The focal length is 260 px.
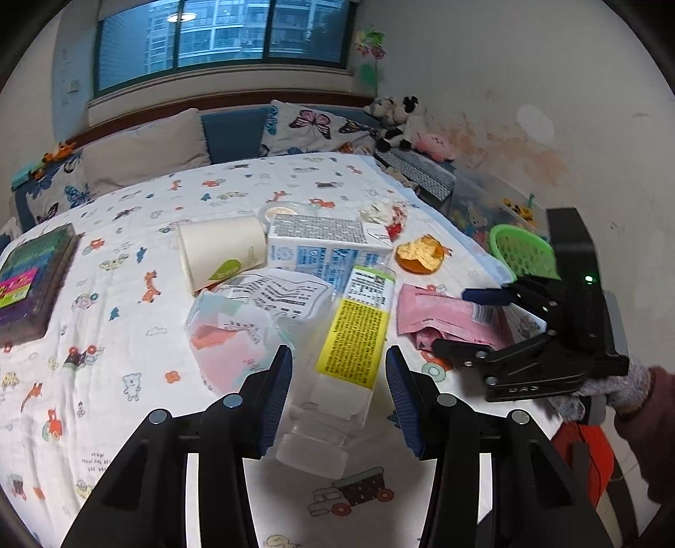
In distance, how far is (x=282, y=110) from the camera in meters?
1.01

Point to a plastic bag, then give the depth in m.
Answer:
(253, 311), 0.165 m

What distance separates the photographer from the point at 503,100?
767 millimetres

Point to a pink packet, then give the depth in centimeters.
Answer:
(434, 311), 22.4 centimeters

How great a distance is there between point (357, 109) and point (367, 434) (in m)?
1.59

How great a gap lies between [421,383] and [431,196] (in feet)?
3.85

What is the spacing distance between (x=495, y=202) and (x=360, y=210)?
2.134ft

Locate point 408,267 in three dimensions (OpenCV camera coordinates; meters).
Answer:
(0.084, -0.023, 0.293)

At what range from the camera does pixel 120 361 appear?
0.17m

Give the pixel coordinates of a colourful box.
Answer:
[29, 282]

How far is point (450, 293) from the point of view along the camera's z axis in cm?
28.6

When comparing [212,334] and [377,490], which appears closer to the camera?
[377,490]

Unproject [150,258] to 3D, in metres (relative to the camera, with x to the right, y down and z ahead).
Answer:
(-0.232, -0.036, 0.264)

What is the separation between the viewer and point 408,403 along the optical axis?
8.3cm

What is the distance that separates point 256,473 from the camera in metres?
0.14

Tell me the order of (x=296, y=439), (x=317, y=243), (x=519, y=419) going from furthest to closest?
(x=317, y=243)
(x=296, y=439)
(x=519, y=419)

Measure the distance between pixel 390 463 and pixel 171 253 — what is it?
319 millimetres

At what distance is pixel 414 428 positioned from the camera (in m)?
0.07

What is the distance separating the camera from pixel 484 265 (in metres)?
0.33

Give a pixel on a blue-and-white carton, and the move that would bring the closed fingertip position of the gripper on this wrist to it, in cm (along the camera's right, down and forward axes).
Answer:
(325,245), offset (-0.8, -6.9, 8.5)

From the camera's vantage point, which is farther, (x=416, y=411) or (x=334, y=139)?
(x=334, y=139)

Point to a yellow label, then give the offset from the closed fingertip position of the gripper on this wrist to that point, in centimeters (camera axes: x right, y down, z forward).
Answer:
(355, 332), offset (1.2, -0.6, 3.5)

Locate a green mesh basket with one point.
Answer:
(522, 249)
